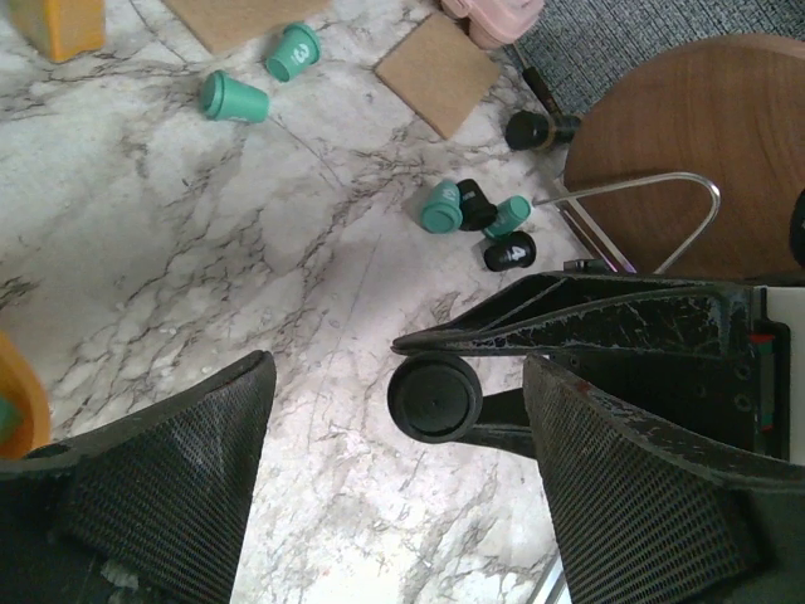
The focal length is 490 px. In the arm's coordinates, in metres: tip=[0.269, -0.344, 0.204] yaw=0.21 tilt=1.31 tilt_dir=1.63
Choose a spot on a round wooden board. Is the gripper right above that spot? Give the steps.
Round wooden board: at (713, 107)
Going straight down, the gripper lands at: (237, 439)
Gap right in the picture ~ 0.309 m
Gap up in the picture ~ 0.263 m
Picture right, in the arm's axes = (cos(yaw), sin(yaw)) = (cos(0.21), sin(0.21)) = (0.978, 0.208)
Picture up, in the arm's axes = (-sin(yaw), cos(yaw)) = (-0.208, 0.978)
Move = gap right * picture right + gap up * picture up = 0.309 * (0.978, 0.208) + 0.263 * (-0.208, 0.978) = (0.247, 0.321) m
New position = tip + move = (0.269, -0.344) + (0.247, 0.321) = (0.516, -0.023) m
Distance to move = sqrt(0.247**2 + 0.321**2) = 0.405 m
Lined up (within 0.02 m)? 0.405 >= 0.02, so no
